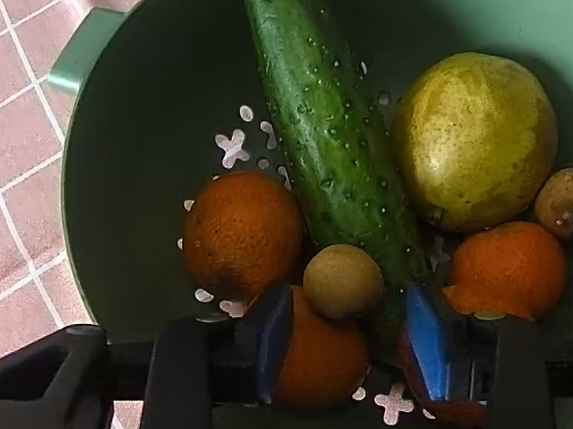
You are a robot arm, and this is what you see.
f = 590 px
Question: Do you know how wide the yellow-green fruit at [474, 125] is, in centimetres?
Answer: About 6.0 centimetres.

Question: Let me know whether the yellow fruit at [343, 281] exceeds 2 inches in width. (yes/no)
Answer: No.

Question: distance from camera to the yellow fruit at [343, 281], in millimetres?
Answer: About 173 millimetres.

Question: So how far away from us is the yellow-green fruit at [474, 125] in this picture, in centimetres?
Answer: About 19.5 centimetres.

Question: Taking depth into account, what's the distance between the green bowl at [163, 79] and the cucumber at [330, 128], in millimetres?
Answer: About 63 millimetres.

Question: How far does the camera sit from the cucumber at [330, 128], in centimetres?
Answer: About 19.3 centimetres.

